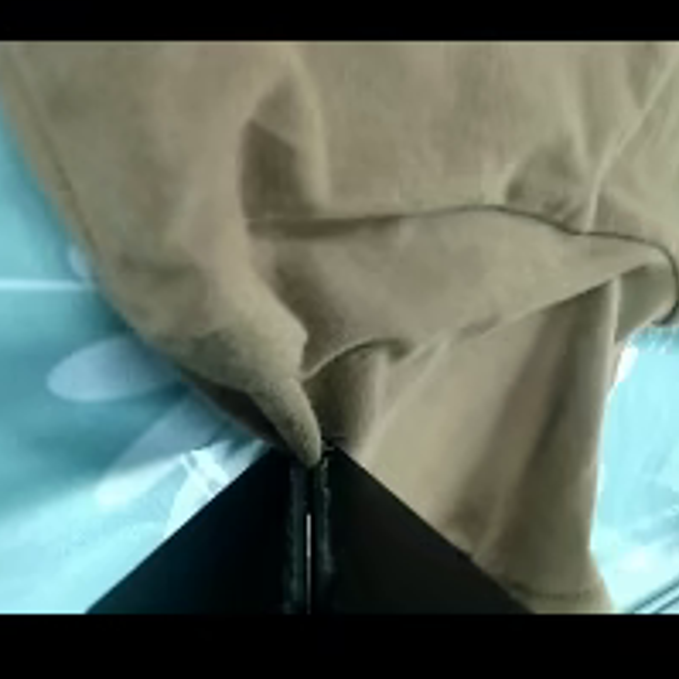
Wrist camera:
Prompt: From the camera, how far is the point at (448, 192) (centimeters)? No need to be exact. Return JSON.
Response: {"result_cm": 17}

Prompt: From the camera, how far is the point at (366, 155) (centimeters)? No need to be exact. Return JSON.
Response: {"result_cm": 16}

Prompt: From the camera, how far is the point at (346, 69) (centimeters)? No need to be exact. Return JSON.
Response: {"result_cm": 15}

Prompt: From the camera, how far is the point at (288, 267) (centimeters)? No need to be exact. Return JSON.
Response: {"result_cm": 15}

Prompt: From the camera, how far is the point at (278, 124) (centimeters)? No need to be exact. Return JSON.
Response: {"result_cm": 14}

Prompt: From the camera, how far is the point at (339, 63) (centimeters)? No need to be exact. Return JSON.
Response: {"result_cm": 15}

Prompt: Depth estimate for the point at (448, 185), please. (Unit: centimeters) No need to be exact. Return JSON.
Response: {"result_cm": 17}

